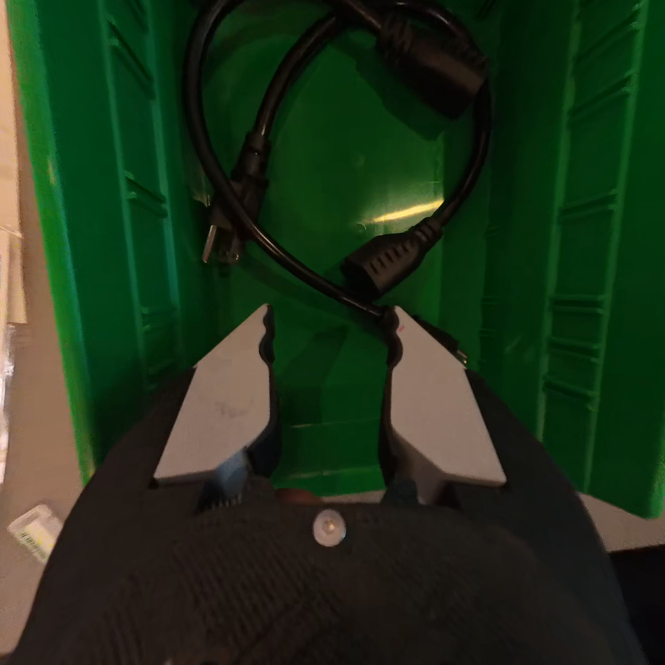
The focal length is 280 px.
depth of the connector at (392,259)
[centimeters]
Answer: approx. 15.6 cm
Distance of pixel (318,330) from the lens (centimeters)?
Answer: approx. 18.9 cm
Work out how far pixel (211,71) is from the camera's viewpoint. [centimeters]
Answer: approx. 15.7 cm
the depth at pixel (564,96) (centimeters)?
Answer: approx. 14.0 cm
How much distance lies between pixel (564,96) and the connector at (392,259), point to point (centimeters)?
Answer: approx. 11.4 cm
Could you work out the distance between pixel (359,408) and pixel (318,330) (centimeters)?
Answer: approx. 6.5 cm
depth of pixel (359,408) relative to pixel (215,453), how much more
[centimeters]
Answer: approx. 13.5 cm
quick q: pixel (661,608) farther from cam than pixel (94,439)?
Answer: yes
